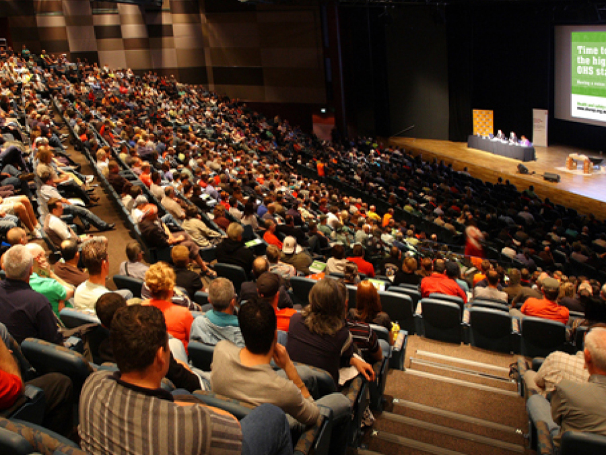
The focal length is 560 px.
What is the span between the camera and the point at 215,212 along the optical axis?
26.2 feet

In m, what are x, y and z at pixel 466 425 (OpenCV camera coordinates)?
(1.04, 1.27, 3.54)

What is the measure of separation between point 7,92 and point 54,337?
38.8 feet

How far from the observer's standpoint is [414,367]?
15.0 ft

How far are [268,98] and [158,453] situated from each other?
23191mm

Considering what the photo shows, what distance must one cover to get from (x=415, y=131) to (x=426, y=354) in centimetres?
1797

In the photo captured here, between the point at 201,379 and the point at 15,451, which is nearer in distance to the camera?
the point at 15,451

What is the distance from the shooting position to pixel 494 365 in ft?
15.4

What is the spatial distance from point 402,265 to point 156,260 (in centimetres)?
274

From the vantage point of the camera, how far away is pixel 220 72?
81.1 feet

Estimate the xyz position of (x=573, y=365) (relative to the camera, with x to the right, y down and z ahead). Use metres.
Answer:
(1.55, 0.79, 3.13)

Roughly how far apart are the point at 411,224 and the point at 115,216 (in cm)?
649

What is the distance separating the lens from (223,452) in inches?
70.1

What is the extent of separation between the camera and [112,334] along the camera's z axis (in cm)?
182

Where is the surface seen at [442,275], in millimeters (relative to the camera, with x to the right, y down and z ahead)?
(1524, 524, 6090)

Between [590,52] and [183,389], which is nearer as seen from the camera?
[183,389]

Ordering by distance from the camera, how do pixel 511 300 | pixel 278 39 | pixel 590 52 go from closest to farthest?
pixel 511 300 → pixel 590 52 → pixel 278 39

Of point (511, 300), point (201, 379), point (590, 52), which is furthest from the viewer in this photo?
point (590, 52)

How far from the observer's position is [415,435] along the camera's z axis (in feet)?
11.2

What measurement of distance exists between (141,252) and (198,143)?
9341 mm

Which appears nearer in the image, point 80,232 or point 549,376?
point 549,376

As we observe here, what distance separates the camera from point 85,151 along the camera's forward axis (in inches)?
425

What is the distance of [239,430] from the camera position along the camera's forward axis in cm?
182
